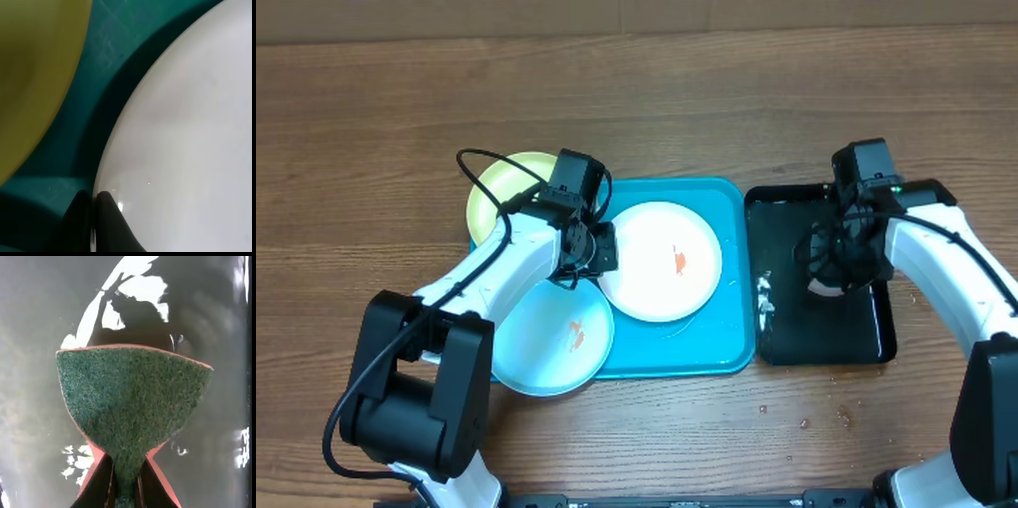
Along the gripper's pointing direction, the tray at (76, 149) lies ahead of the fingertips by 1.7cm.
The TCP reaches the white plate at (229, 115) after a tool-frame translation of 6.2cm to the right, 2.4cm up and 2.9cm forward.
The vertical component of the tray at (76, 149)'s offset from the gripper axis, in the wrist image, is 1.3cm up.
